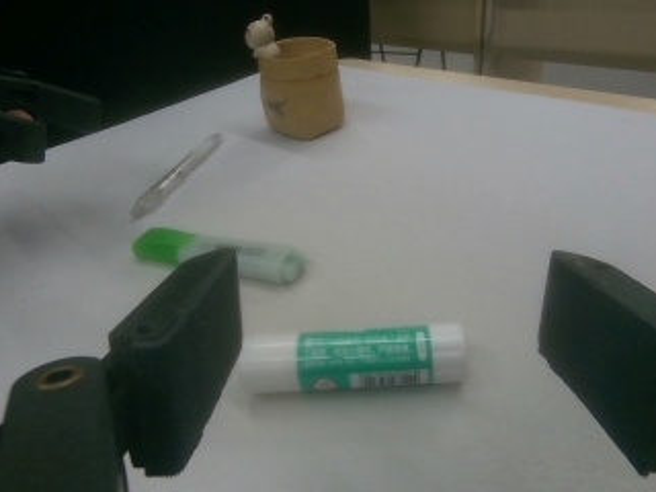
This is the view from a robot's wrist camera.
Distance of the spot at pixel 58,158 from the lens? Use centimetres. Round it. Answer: 47 cm
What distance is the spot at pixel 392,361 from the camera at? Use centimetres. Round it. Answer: 19 cm
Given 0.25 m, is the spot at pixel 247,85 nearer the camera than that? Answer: Nope
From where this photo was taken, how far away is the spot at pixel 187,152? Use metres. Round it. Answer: 0.44 m
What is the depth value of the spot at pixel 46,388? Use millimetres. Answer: 65 mm
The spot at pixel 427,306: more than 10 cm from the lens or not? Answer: Yep
